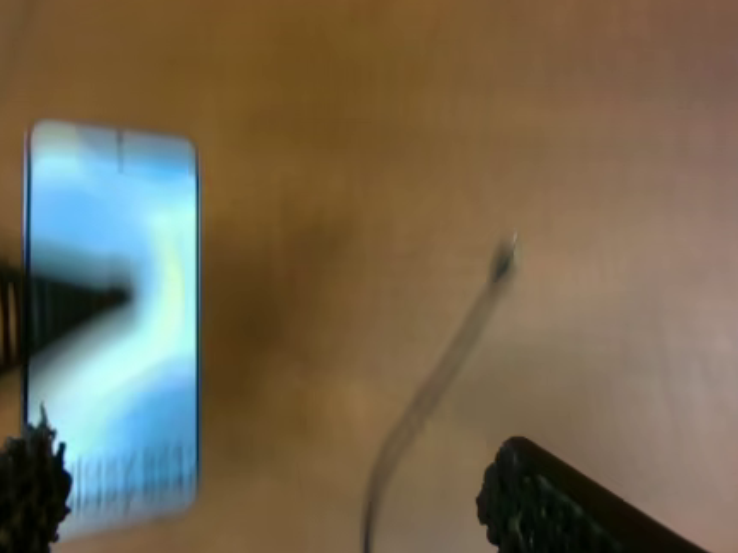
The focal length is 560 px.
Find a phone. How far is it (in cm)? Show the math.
Location: (110, 177)
Opposite edges: (28, 328), (198, 329)
Size in pixels = sqrt((198 - 28)**2 + (329 - 328)**2) = 170 px
Actual size ~ 6.8 cm
Distance = focal length * actual size / size in pixels = 560 * 6.8 / 170 = 22.4 cm
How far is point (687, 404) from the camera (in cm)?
30.9
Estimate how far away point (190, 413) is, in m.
0.245
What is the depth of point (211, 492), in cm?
43.8
